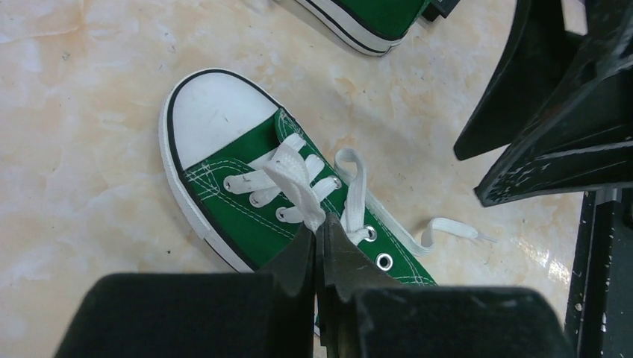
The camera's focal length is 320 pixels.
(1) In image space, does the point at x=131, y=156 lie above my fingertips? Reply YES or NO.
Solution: YES.
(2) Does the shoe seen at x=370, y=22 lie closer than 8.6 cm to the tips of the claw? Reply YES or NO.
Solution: NO.
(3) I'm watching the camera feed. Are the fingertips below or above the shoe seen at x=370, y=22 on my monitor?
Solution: Below.
